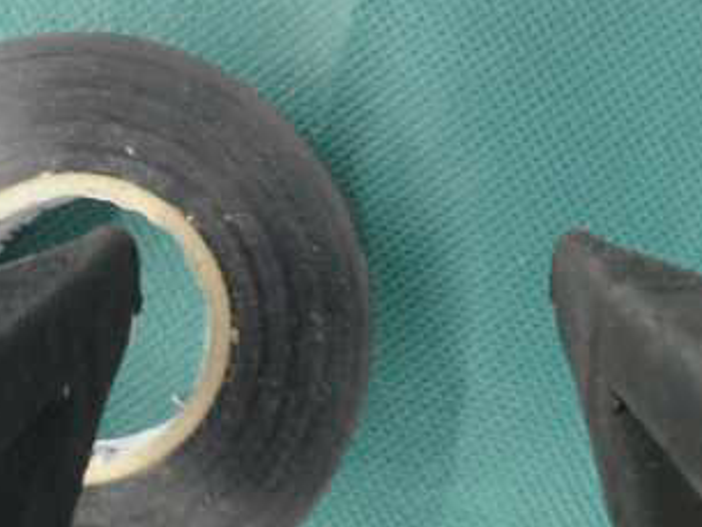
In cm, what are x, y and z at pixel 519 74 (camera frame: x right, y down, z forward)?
(2.2, -2.5, 19.6)

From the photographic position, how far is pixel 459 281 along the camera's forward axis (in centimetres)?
19.7

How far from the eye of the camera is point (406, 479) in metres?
0.197

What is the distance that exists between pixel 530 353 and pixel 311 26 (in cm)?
5.2

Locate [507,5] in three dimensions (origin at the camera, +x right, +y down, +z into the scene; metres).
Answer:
(0.021, -0.034, 0.196)

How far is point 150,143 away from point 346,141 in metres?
0.030

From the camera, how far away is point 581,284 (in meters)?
0.141

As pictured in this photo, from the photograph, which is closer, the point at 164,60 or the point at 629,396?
the point at 629,396

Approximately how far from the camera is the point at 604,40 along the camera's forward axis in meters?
0.196

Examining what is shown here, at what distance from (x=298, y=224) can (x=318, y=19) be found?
0.032m

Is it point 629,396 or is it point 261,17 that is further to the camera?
point 261,17

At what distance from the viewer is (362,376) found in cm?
18.1

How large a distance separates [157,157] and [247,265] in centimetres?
1.7

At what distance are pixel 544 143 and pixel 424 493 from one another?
49 mm

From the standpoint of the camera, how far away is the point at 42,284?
5.13 inches

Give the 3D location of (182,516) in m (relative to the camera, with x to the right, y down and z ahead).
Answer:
(-0.020, 0.030, 0.181)

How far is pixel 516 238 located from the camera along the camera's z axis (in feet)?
0.645

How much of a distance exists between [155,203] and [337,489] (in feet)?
0.153

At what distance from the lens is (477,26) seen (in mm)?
196

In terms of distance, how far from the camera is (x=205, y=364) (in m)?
0.180
